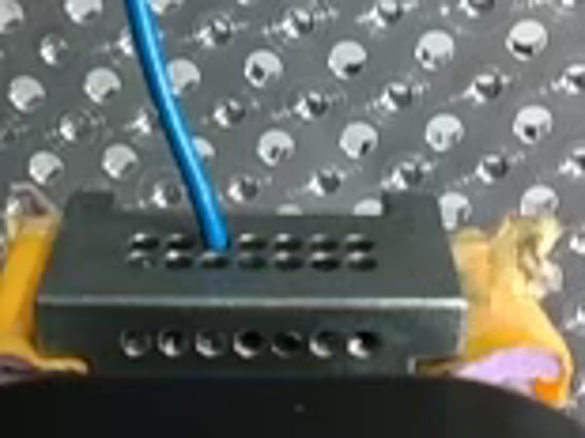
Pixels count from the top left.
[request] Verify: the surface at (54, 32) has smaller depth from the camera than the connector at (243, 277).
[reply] Nope.
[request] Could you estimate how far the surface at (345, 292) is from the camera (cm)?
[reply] I'd estimate 11.0 cm.
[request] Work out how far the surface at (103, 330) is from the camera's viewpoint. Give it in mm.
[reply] 111 mm.
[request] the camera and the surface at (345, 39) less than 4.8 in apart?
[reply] Nope.
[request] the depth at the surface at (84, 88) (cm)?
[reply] Estimated at 27.9 cm.
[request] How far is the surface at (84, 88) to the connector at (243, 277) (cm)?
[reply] Estimated: 17.8 cm.
